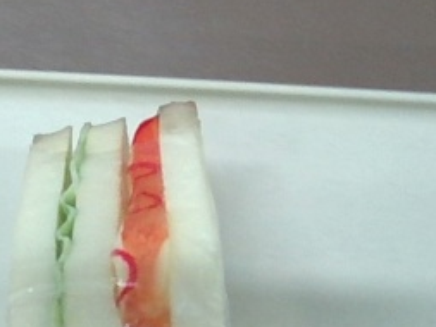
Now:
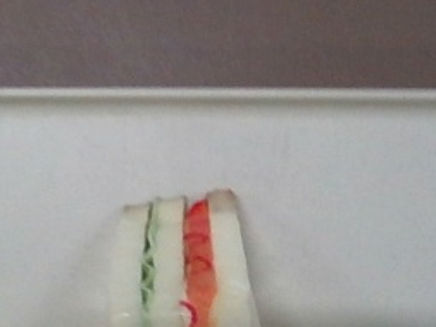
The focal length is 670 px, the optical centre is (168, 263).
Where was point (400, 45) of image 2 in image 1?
[414, 45]
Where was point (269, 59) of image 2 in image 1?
[281, 52]
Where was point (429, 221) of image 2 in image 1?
[434, 225]
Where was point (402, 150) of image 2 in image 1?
[410, 153]
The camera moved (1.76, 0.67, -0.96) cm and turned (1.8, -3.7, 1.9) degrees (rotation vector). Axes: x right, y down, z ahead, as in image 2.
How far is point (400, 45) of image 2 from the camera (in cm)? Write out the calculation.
Same point in image 1: (414, 45)
Lens distortion: small
Corrected for the turn = (414, 45) rotated by (-1.8, 3.7, -1.9) degrees = (454, 54)
Disparity in x = 454 - 400 = 54 px
Pixels from centre = 454 - 168 = 286 px
Depth = (focal length * move right - pixels from centre * move ahead) / disparity = (670 * 1.76 - 286 * (-0.96)) / 54 = (1179.2 - (-274.56)) / 54 = 1453.76 / 54 = 26.9 cm
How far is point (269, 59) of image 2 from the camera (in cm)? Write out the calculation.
Same point in image 1: (281, 52)
Lens distortion: small
Corrected for the turn = (281, 52) rotated by (-1.8, 3.7, -1.9) degrees = (318, 68)
Disparity in x = 318 - 269 = 49 px
Pixels from centre = 318 - 168 = 150 px
Depth = (focal length * move right - pixels from centre * move ahead) / disparity = (670 * 1.76 - 150 * (-0.96)) / 49 = (1179.2 - (-144)) / 49 = 1323.2 / 49 = 27.0 cm
